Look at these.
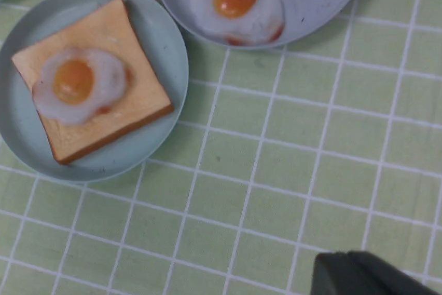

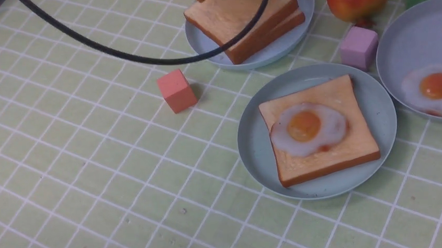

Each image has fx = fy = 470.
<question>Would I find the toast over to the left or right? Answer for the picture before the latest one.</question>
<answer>left</answer>
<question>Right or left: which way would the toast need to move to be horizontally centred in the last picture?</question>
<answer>left</answer>
